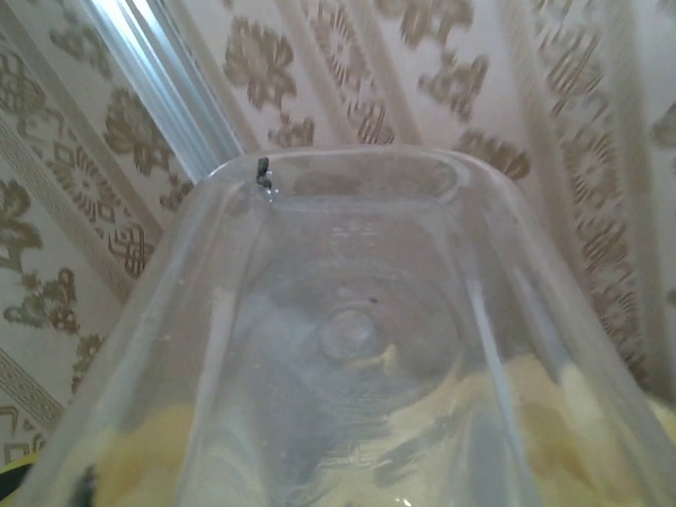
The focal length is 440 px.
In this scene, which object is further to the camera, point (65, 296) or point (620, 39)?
point (65, 296)

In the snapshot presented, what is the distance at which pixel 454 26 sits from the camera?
0.278 meters

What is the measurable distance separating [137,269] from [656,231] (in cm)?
38.2

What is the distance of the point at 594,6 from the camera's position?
24.4cm

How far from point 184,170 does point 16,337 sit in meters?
0.184

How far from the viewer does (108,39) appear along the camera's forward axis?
13.49 inches

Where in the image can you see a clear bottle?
(351,341)

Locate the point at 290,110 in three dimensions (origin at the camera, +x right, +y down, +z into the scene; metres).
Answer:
(-0.038, -0.117, 0.361)

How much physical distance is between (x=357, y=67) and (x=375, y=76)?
0.049 feet

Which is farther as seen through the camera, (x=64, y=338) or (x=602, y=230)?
(x=602, y=230)

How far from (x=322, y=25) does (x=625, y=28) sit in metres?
0.188

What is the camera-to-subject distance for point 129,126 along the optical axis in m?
0.353

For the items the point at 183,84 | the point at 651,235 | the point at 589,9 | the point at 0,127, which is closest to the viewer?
the point at 589,9

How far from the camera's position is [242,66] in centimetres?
35.4

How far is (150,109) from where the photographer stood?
1.209 ft

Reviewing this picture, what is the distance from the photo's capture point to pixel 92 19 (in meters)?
0.336

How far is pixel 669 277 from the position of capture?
32.1 cm

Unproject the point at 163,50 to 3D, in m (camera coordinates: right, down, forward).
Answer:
(-0.141, -0.164, 0.355)
